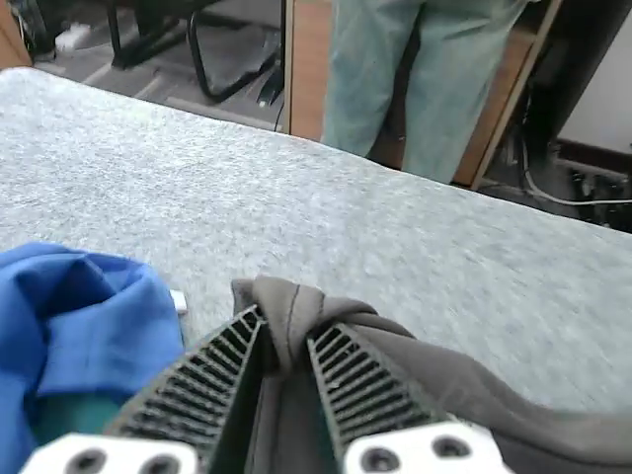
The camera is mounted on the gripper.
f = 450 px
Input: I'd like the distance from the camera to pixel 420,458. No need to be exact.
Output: That's 7 cm.
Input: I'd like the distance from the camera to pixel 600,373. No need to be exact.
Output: That's 29 cm.
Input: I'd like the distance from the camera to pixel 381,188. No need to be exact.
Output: That's 39 cm.
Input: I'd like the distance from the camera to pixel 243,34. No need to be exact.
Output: That's 208 cm.
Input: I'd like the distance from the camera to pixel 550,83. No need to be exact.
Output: That's 158 cm.
